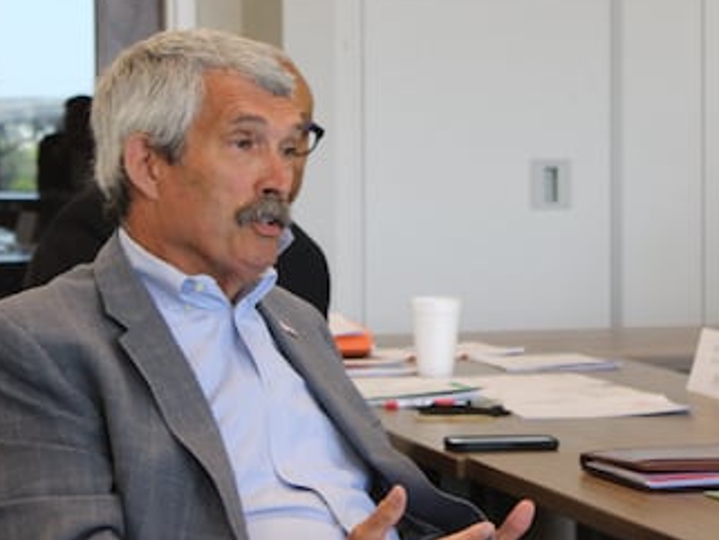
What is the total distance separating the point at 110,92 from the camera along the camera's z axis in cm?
235

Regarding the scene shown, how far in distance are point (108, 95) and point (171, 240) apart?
213 mm

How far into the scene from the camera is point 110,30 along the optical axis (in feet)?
16.9

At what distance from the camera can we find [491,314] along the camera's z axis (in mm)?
5182

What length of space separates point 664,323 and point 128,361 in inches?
136

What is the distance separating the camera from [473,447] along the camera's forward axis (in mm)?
2475

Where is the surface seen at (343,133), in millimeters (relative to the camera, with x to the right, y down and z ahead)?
(-43, -378, 4974)

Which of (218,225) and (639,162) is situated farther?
(639,162)

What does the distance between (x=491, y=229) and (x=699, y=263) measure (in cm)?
67

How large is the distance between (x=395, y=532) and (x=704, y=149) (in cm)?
325

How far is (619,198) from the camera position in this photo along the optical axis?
17.3 feet

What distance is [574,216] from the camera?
524cm

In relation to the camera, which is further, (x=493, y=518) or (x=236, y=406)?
(x=493, y=518)

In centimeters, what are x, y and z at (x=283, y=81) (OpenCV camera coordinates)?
(-10, -25, 236)

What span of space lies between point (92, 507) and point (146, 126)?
1.89 ft

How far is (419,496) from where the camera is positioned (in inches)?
89.7

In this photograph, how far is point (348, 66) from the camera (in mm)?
4968

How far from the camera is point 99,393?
2.03m

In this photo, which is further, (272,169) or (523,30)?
(523,30)

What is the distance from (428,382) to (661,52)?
2387 millimetres

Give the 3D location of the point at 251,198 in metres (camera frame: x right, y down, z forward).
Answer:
(-0.14, -0.09, 2.31)

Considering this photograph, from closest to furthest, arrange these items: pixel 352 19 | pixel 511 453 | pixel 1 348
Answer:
pixel 1 348 → pixel 511 453 → pixel 352 19

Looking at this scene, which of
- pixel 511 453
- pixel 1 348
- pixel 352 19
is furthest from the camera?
pixel 352 19
